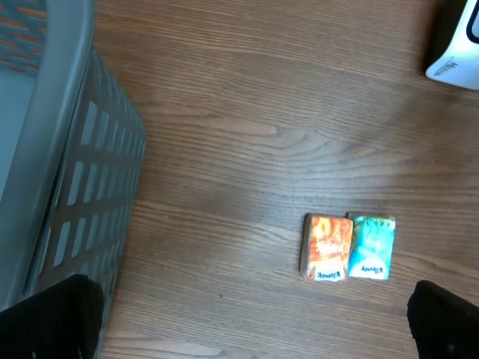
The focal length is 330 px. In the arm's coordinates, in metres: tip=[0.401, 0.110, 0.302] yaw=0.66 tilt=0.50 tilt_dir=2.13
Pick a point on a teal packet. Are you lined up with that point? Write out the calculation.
Teal packet: pixel (373, 229)
Going straight down, the gripper lands at: (235, 218)
Error right in the picture ≈ 0.160 m
Error up in the picture ≈ -0.009 m
Picture right, in the arm's axes = (cos(yaw), sin(yaw)) = (cos(0.66), sin(0.66)) = (0.790, 0.613)
Picture up, in the arm's axes = (-sin(yaw), cos(yaw)) = (-0.613, 0.790)
Move = error right × picture right + error up × picture up = 0.160 × (0.790, 0.613) + (-0.009) × (-0.613, 0.790) = (0.132, 0.091) m
New position = tip + move = (0.401, 0.110) + (0.132, 0.091) = (0.533, 0.201) m
Length of the move = √(0.132² + 0.091²) = 0.160 m
Lined up (within 0.02 m)? 0.160 ≥ 0.02, so no
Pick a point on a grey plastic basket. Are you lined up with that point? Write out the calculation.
Grey plastic basket: pixel (38, 134)
Going straight down, the gripper lands at: (235, 218)
Error right in the picture ≈ -0.075 m
Error up in the picture ≈ 0.050 m
Picture right, in the arm's axes = (cos(yaw), sin(yaw)) = (cos(0.66), sin(0.66)) = (0.790, 0.613)
Picture up, in the arm's axes = (-sin(yaw), cos(yaw)) = (-0.613, 0.790)
Move = error right × picture right + error up × picture up = -0.075 × (0.790, 0.613) + 0.050 × (-0.613, 0.790) = (-0.090, -0.006) m
New position = tip + move = (0.401, 0.110) + (-0.090, -0.006) = (0.311, 0.104) m
Length of the move = √((-0.090)² + (-0.006)²) = 0.090 m
Lined up (within 0.02 m)? 0.090 ≥ 0.02, so no
